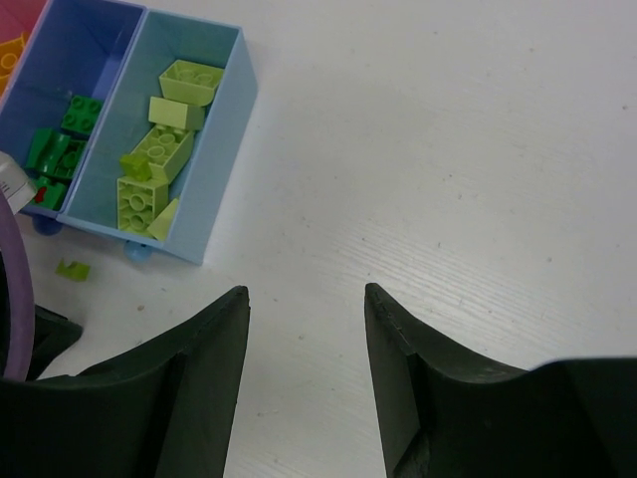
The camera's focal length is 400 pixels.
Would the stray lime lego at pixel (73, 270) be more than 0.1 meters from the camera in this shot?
yes
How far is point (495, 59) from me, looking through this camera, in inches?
It's roughly 13.6 inches from the lens.
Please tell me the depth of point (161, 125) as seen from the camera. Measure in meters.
0.312 meters from the camera.
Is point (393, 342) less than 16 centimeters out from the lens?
yes
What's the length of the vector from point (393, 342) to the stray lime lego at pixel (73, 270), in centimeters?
Looks like 30.1 centimeters.
